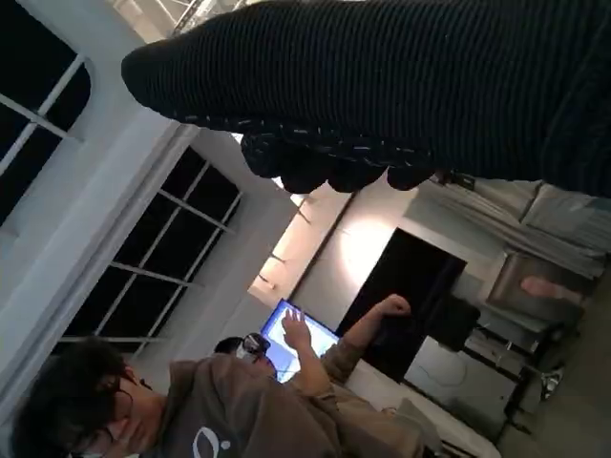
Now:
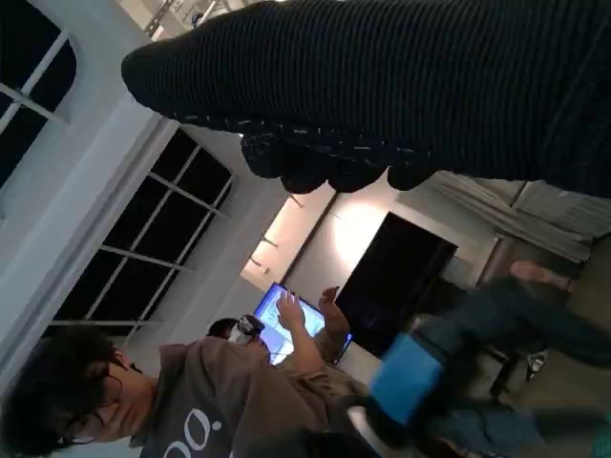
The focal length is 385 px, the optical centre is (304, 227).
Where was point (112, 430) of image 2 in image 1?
[121, 446]
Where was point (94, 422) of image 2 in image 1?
[104, 437]
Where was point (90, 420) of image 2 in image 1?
[99, 435]
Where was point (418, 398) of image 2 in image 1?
moved
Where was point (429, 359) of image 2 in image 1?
moved
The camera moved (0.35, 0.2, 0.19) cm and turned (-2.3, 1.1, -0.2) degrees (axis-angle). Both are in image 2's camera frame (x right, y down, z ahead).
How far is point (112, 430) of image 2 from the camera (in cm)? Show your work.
Match in image 1: (121, 446)
Lens distortion: small
Corrected for the turn = (121, 446) rotated by (2.3, -1.1, 0.2) degrees = (115, 427)
Disparity in x = 115 - 112 = 3 px, too small to triangulate
Estimated depth: about 61.1 cm
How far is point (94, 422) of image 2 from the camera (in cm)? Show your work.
Match in image 1: (104, 437)
Lens distortion: small
Corrected for the turn = (104, 437) rotated by (2.3, -1.1, 0.2) degrees = (98, 419)
Disparity in x = 98 - 94 = 4 px, too small to triangulate
Estimated depth: about 59.0 cm
